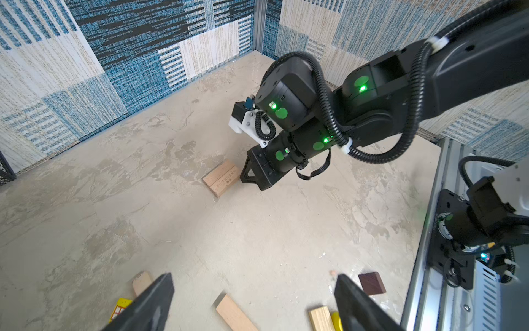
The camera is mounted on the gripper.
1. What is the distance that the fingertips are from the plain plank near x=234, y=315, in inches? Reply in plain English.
The straight-line distance between the gripper tips and the plain plank near x=234, y=315 is 9.9 in.
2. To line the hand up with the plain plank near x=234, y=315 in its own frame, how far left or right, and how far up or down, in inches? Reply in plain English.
In the tool frame, pointing the fingers straight at the plain plank near x=234, y=315 calls for a shift of 1.1 in to the left and 9.2 in down.
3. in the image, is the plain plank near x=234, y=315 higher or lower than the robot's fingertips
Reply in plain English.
In the image, the plain plank near x=234, y=315 appears lower than the robot's fingertips.
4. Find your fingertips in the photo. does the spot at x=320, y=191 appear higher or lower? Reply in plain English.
In the photo, the spot at x=320, y=191 appears higher than the fingertips.
